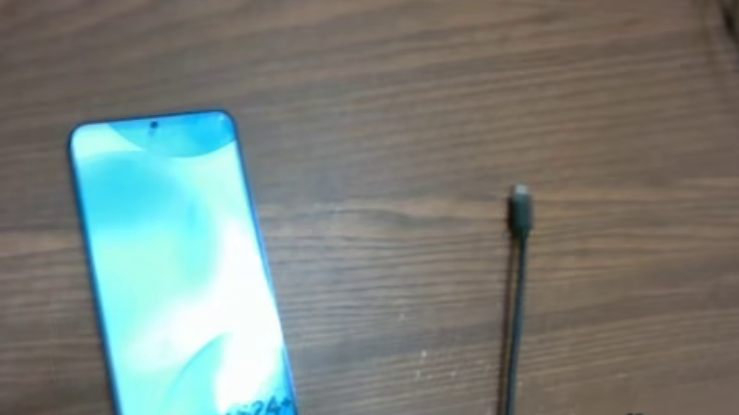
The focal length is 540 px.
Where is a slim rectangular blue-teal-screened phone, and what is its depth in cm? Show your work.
Pixel: (184, 287)
Edges: (98, 303), (266, 269)
Size in pixels = sqrt((266 - 98)^2 + (303 - 269)^2) = 171 px
Actual size: about 7.3 cm
Depth = focal length * actual size / size in pixels = 540 * 7.3 / 171 = 23.1 cm
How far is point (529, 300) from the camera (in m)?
0.31
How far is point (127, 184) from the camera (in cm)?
23.8
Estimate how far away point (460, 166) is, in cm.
30.6
